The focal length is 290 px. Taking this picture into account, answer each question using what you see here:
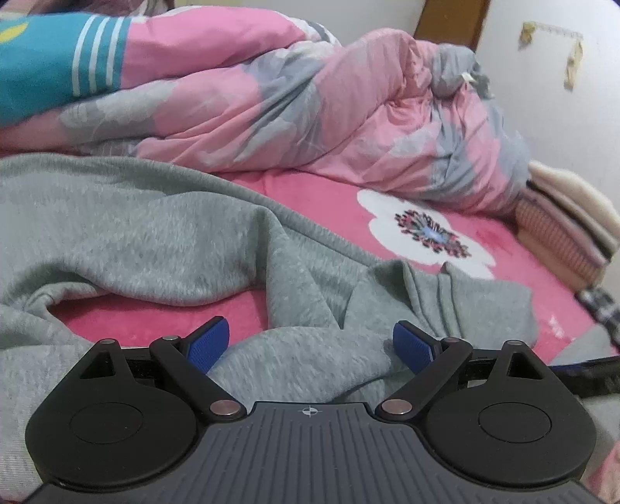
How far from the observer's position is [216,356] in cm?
12.1

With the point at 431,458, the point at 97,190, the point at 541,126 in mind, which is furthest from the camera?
the point at 541,126

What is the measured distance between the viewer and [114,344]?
0.085 metres

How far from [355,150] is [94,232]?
41.0 centimetres

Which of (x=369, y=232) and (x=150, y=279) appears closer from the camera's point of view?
(x=150, y=279)

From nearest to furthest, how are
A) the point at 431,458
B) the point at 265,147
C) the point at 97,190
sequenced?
the point at 431,458 → the point at 97,190 → the point at 265,147

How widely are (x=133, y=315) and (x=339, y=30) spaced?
8.462ft

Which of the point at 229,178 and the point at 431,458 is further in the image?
the point at 229,178

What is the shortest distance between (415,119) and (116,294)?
566mm

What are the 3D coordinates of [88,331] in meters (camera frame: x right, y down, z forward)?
(-0.139, 0.047, 0.139)

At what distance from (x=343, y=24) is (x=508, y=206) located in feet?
7.169

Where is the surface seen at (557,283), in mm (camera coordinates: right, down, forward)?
(536, 60, 464)

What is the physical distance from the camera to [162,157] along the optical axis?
323 millimetres

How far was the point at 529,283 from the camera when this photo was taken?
15.80 inches

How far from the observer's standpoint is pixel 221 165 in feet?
1.154

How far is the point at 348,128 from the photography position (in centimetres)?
45.2

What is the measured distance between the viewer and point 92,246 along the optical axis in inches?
5.99

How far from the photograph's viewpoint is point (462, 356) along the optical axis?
3.28 inches

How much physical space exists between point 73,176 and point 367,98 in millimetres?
466

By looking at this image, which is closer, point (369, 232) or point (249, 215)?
point (249, 215)

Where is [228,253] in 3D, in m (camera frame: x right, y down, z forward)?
(-0.059, -0.002, 0.202)

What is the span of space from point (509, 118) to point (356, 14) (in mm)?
1521

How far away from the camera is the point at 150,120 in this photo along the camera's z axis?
0.310 metres
